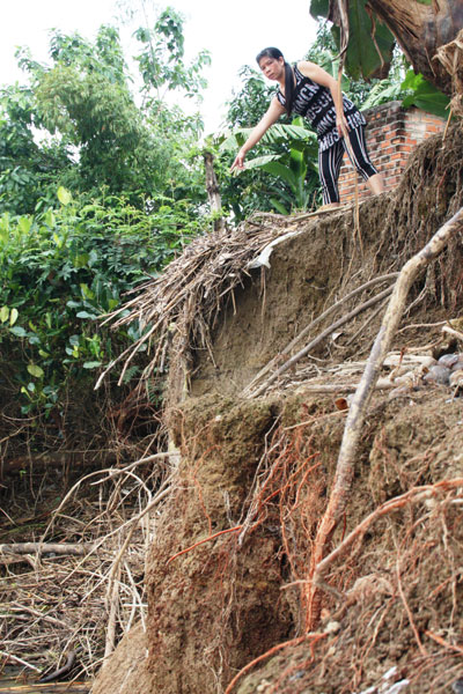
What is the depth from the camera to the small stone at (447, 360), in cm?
264.8
